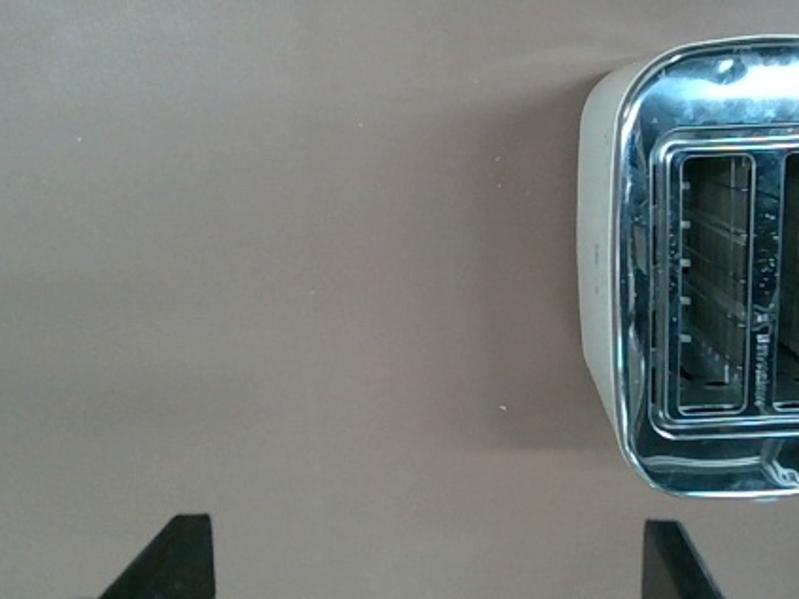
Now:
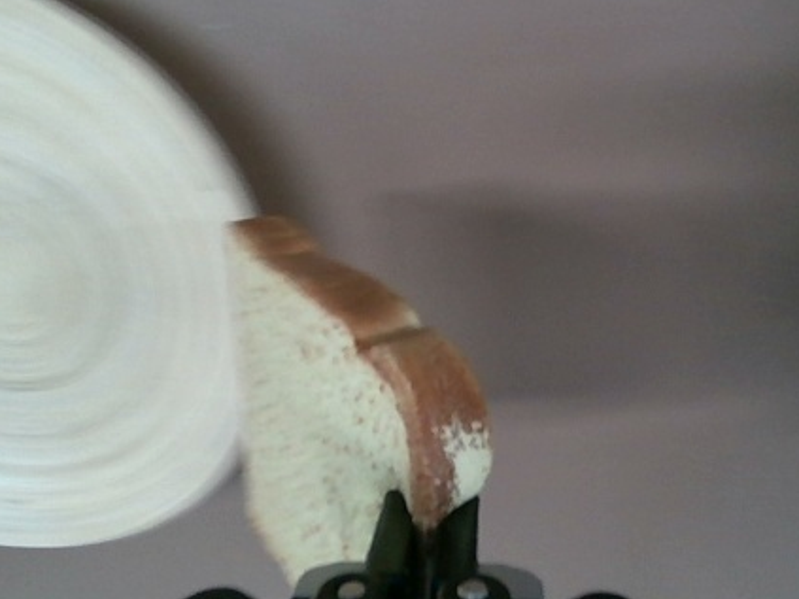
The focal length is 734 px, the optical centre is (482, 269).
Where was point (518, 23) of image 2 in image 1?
[263, 161]
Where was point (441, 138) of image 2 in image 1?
[212, 224]
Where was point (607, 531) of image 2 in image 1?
[311, 510]
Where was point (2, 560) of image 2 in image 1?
out of view
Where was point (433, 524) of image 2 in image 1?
on the gripper
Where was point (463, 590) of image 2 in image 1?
on the gripper
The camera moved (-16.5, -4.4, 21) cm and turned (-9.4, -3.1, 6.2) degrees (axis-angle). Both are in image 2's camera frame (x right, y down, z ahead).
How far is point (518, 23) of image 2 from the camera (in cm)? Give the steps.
In image 1: (263, 161)
Lens distortion: small
Corrected for the turn = (263, 161) rotated by (9.4, 3.1, -6.2) degrees = (282, 60)
Shift in x = 282 - 518 = -236 px
Pixels from centre = 282 - 482 = -200 px
Depth = (focal length * move right - pixels from centre * move ahead) / shift = (734 * (-16.5) - (-200) * 21) / (-236) = (-12111 - (-4200)) / (-236) = -7911 / (-236) = 33.5 cm
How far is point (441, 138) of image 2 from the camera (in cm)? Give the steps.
In image 1: (212, 224)
Lens distortion: small
Corrected for the turn = (212, 224) rotated by (9.4, 3.1, -6.2) degrees = (241, 131)
Shift in x = 241 - 441 = -200 px
Pixels from centre = 241 - 482 = -241 px
Depth = (focal length * move right - pixels from centre * move ahead) / shift = (734 * (-16.5) - (-241) * 21) / (-200) = (-12111 - (-5061)) / (-200) = -7050 / (-200) = 35.2 cm
